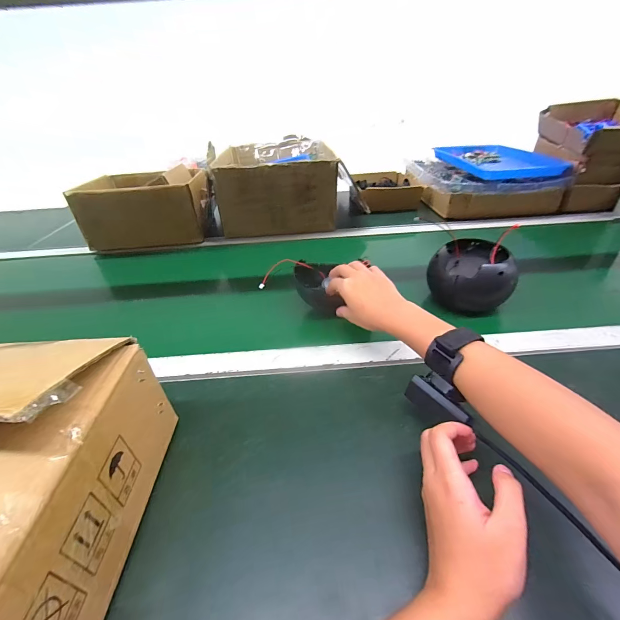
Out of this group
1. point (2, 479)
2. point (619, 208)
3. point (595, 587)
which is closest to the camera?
point (2, 479)

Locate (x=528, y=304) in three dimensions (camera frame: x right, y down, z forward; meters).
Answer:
(0.733, -0.019, 1.037)

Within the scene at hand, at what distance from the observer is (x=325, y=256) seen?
908 millimetres

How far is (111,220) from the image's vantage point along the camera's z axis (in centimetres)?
75.3

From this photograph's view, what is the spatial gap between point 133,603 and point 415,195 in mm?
1009

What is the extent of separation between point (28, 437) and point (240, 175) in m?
0.647

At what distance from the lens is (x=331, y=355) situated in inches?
17.28

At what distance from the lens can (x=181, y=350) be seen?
34.94 inches

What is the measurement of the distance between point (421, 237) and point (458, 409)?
0.599 m

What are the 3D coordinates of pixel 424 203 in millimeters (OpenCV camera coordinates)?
(343, -319, 926)

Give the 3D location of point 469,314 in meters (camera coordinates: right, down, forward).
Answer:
(0.264, 0.008, 0.510)

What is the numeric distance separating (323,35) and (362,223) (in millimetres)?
1207

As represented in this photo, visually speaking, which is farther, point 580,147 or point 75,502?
point 580,147

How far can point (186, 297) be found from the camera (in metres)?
0.865

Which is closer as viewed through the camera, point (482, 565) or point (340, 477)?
point (482, 565)

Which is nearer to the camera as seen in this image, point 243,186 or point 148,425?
point 148,425

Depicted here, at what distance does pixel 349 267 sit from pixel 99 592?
16.23 inches

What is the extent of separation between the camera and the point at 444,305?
51.1cm

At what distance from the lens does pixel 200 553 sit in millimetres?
265

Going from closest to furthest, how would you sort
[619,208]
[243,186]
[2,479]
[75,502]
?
1. [2,479]
2. [75,502]
3. [243,186]
4. [619,208]

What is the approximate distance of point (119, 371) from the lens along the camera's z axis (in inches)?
10.41

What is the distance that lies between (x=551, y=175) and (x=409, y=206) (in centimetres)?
36.6

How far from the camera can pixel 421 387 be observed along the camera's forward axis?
331mm
